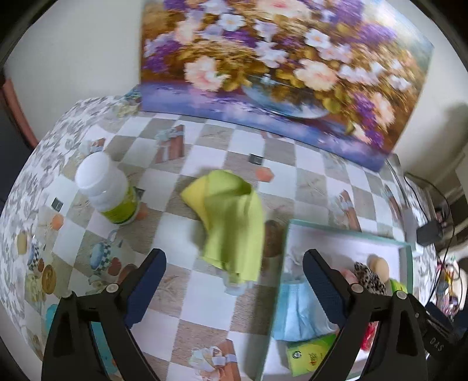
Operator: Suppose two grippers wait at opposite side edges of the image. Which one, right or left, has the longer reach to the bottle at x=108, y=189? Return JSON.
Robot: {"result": "right"}
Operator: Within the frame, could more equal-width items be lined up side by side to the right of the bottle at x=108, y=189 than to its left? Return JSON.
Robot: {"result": "yes"}
